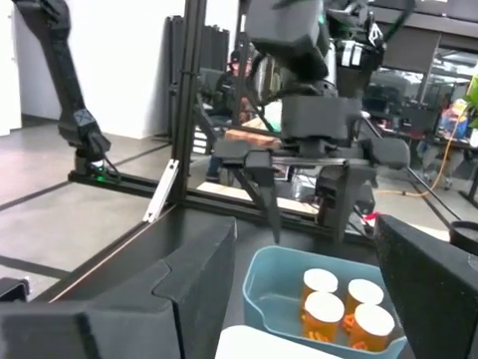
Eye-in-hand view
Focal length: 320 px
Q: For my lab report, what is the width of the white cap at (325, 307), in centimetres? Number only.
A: 4.7
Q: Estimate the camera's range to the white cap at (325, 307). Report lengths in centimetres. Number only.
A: 38.8
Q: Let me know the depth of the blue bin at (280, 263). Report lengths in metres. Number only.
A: 0.482
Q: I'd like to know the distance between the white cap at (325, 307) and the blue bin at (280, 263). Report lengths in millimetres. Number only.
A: 112
